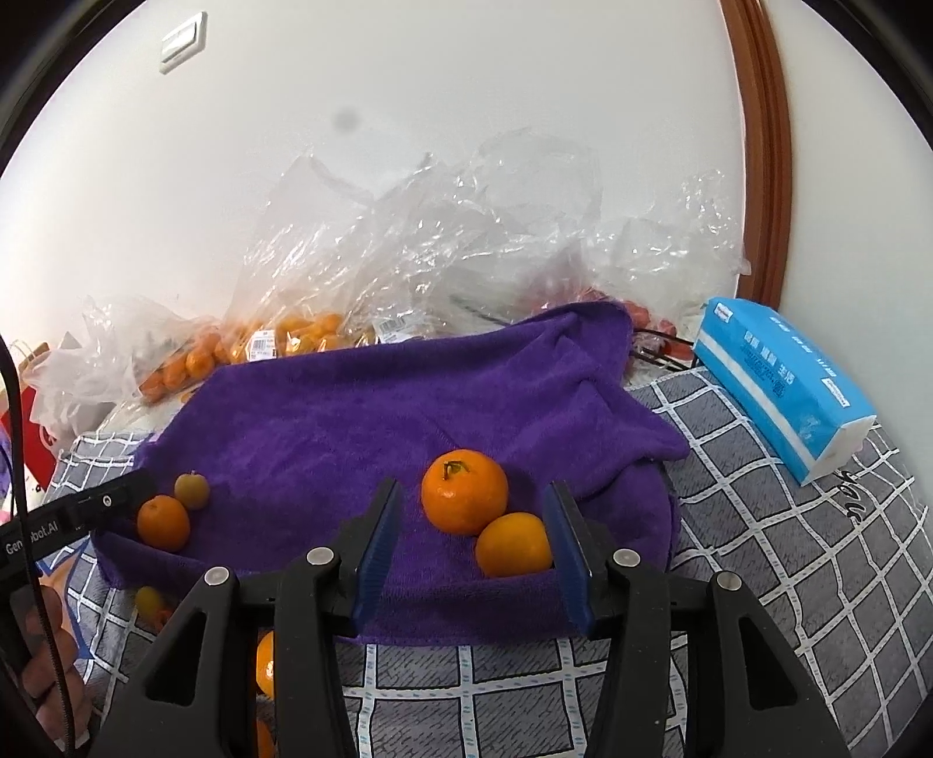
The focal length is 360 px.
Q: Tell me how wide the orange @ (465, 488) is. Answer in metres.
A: ~0.041 m
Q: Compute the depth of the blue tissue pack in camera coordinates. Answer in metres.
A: ~0.172 m
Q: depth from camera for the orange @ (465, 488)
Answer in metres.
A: ~0.158 m
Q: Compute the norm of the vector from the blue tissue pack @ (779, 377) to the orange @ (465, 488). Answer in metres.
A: ~0.212 m
